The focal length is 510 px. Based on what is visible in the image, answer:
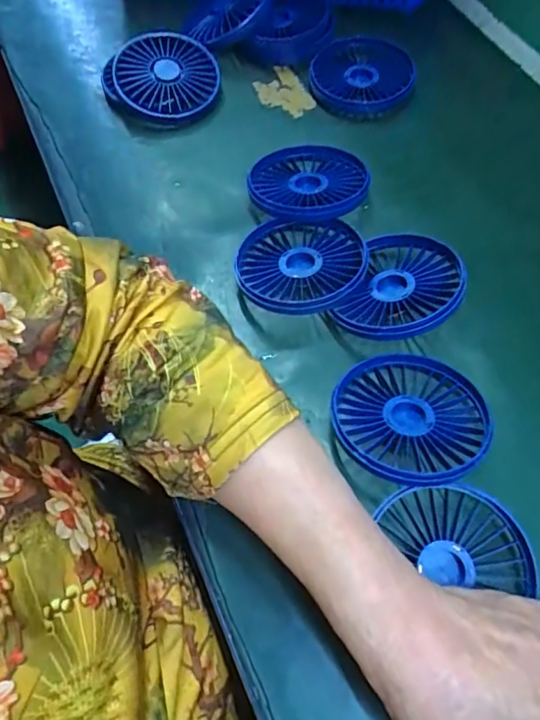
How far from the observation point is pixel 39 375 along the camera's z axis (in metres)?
0.22

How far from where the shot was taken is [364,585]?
20.4 cm

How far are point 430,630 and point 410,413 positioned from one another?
0.411 ft

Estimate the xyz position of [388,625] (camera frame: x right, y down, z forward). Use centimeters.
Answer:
(4.6, 10.4, 19.8)

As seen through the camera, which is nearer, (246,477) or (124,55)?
(246,477)

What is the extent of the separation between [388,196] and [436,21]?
0.25m

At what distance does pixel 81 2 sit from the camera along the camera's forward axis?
1.683ft

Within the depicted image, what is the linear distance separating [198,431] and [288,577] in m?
0.09

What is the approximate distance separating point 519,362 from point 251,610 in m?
0.22

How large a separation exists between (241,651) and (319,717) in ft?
0.15

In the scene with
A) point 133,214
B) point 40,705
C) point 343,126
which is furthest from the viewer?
point 343,126

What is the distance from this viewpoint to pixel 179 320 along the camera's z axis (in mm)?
255

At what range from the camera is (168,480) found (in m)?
0.26

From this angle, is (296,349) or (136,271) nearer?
(136,271)

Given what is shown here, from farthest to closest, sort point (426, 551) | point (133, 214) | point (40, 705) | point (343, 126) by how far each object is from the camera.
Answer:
point (343, 126) > point (133, 214) > point (426, 551) > point (40, 705)

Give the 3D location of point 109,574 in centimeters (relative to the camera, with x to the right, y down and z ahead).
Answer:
(-7.0, 9.3, 22.1)

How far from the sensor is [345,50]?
45.6 centimetres

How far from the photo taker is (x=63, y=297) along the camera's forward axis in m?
0.22

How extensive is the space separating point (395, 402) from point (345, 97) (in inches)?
11.19

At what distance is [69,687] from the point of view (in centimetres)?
19.0

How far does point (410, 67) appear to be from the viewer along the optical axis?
1.421 feet

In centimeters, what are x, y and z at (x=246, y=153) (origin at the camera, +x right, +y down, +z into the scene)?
(-1.9, -16.3, 40.1)

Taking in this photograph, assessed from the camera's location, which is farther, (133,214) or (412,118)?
(412,118)
